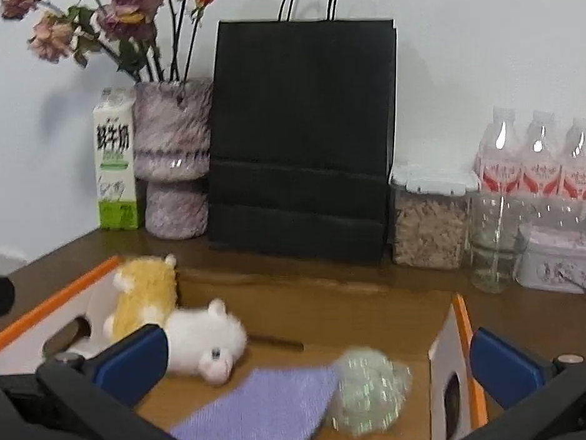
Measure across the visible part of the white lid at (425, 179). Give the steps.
Real span ≈ 11.9 cm
Edges: (391, 177), (479, 184)
Span in pixels = √((479 - 391)² + (184 - 177)²) = 88 px
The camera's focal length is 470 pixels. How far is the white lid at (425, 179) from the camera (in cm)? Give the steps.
Distance = focal length · real span / span in pixels = 470 · 11.9 / 88 = 63.6 cm
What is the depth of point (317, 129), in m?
0.604
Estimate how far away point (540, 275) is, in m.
0.562
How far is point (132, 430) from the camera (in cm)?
6.3
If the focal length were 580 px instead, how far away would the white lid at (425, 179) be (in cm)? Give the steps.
Distance = focal length · real span / span in pixels = 580 · 11.9 / 88 = 78.4 cm
